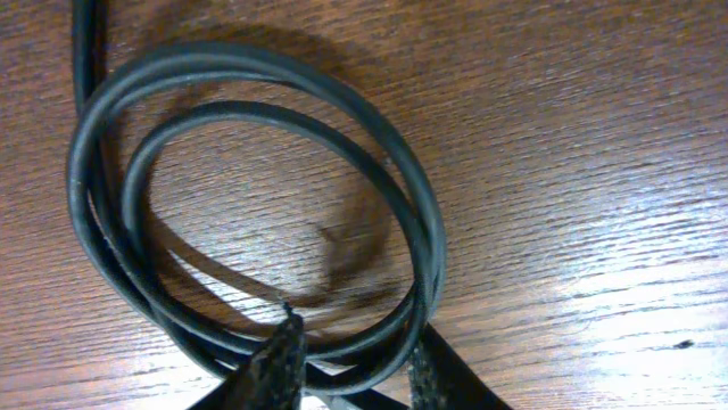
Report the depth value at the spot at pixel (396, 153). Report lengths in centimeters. approximately 7.7 centimeters
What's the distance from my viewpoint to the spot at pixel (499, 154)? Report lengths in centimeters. approximately 8.5 centimeters
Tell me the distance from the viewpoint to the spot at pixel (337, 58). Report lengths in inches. approximately 3.2 inches
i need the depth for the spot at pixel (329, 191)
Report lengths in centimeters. approximately 9.3 centimeters
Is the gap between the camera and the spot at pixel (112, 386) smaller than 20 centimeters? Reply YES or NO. YES
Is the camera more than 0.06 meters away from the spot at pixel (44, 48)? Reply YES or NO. YES
